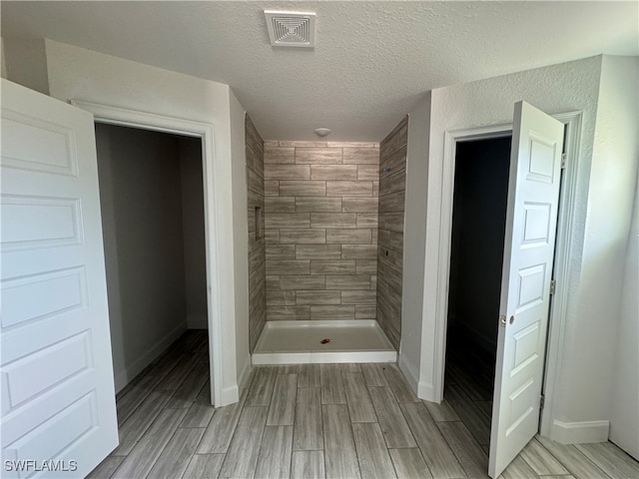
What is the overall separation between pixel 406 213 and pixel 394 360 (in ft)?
5.05

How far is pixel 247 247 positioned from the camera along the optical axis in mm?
2436

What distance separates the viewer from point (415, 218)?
7.22 feet

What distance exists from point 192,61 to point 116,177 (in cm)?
130

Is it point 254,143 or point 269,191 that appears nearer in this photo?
point 254,143

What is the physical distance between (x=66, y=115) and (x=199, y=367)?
2.29 metres

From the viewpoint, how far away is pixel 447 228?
1.93m

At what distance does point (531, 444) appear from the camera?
165 centimetres

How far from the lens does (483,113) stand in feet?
5.72

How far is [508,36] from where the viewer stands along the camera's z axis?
4.26 ft

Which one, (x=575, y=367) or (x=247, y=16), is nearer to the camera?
(x=247, y=16)

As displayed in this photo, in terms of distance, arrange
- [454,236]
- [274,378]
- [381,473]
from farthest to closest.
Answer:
[454,236] > [274,378] > [381,473]

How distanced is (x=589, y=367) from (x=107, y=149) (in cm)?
385

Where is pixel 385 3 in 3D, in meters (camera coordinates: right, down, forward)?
(0.29, -1.03, 1.11)

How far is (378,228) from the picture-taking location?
336cm

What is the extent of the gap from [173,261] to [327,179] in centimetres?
219

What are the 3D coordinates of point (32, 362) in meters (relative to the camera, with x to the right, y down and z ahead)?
(-1.35, 0.58, 1.20)

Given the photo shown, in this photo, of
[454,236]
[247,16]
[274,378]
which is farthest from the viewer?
[454,236]

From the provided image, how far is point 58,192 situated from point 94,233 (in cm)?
27

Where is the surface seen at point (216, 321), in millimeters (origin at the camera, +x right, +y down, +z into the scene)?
(-785, 626, 1930)

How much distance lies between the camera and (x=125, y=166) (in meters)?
2.31

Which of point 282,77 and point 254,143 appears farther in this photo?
point 254,143

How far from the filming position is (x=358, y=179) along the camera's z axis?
3334 millimetres
